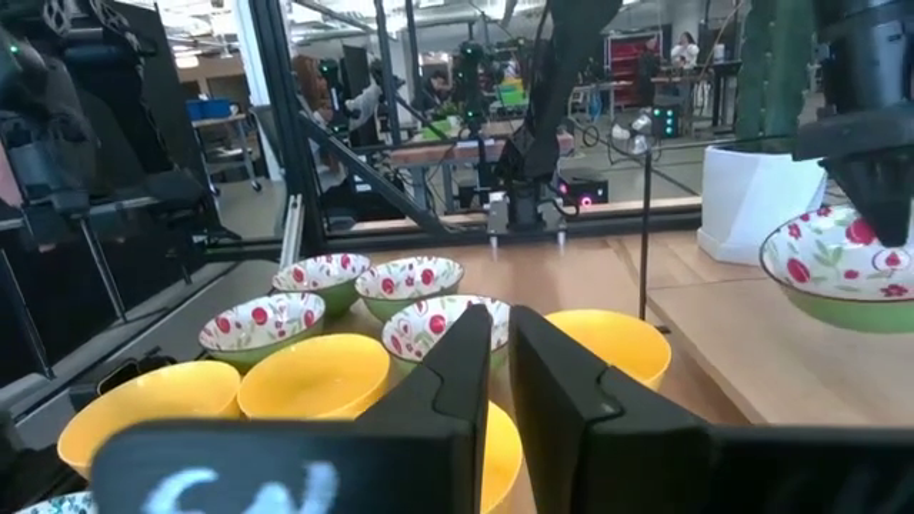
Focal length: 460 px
In the camera frame, which vertical direction should the end effector take to move toward the yellow bowl located at column 189, row 390: up or down? Answer: down
For the yellow bowl located at column 189, row 390 to end up at the patterned bowl located at column 864, row 306, does it shift right or left? Answer: right
In the displayed image, does the yellow bowl located at column 189, row 390 lie down or up relative to the patterned bowl located at column 864, row 306? Answer: down
